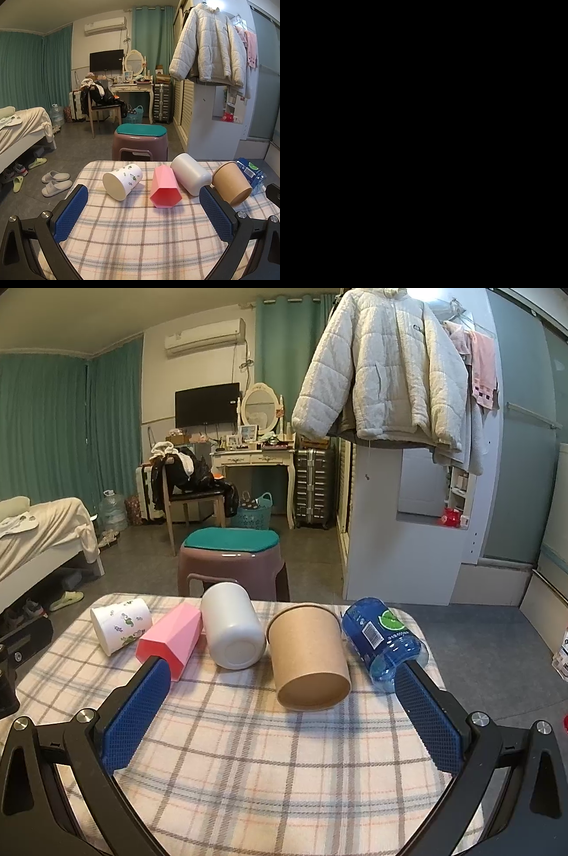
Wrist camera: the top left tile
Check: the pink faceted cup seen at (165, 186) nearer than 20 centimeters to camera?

no

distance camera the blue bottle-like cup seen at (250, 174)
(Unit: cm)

26.5

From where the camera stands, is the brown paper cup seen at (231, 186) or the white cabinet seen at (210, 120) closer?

brown paper cup

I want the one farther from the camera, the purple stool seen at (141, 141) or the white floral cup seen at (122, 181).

purple stool

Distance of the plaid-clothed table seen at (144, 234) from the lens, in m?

0.208

